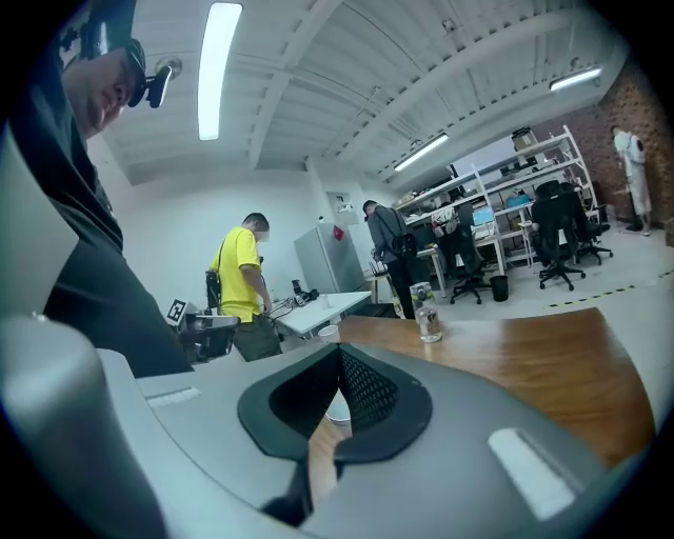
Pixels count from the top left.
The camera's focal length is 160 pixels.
What's the additional depth of point x=338, y=193 compared with point x=323, y=235?
Options: 0.80 meters | 0.44 meters
0.80 meters
What's the additional depth of point x=384, y=165 compared with point x=206, y=259?
Options: 4.05 meters | 1.96 meters
1.96 meters
What's the additional depth of point x=424, y=155 compared with point x=320, y=228?
Options: 2.64 meters | 1.31 meters
1.31 meters
Looking at this photo, what's the depth of point x=475, y=273?
Options: 1.61 meters | 3.36 meters | 1.11 meters | 2.32 meters
1.61 meters
How far would I have to move to get from point x=320, y=228 to point x=424, y=155 in a straight line?
Options: 3.24 meters | 2.31 meters
3.24 meters
Could you work out the distance between point x=206, y=259 and point x=338, y=193?
Options: 1.38 meters | 3.08 meters | 0.92 meters | 2.06 meters
2.06 meters
